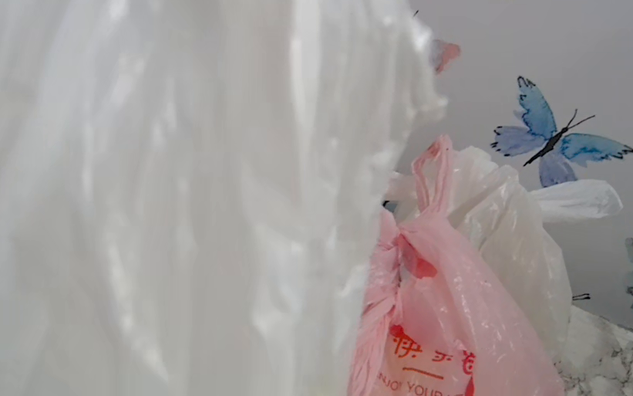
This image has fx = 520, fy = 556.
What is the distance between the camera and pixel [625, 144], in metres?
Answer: I'd estimate 0.652 m.
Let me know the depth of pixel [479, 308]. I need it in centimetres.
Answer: It's about 36.3 cm away.
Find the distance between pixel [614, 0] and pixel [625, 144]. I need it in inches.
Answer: 5.8 in
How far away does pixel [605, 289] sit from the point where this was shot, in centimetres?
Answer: 71.6 cm from the camera.
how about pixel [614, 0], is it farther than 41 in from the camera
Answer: Nope.
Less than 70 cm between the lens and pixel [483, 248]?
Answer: Yep.
